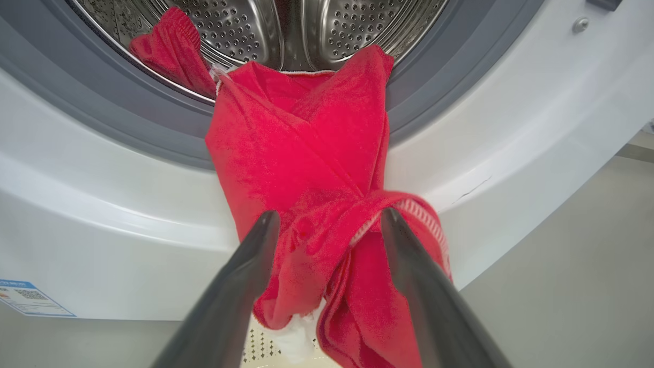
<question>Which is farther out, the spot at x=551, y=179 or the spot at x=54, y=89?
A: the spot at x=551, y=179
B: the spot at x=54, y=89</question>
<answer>A</answer>
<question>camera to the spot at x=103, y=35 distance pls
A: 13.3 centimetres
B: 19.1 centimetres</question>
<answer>B</answer>
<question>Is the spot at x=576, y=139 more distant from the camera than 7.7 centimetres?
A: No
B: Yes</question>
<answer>B</answer>
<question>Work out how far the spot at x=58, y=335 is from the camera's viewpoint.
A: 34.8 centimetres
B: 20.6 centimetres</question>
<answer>A</answer>
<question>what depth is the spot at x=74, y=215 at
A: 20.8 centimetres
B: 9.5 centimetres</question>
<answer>A</answer>
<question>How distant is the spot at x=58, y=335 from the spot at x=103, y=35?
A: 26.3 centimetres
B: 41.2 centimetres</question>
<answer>B</answer>
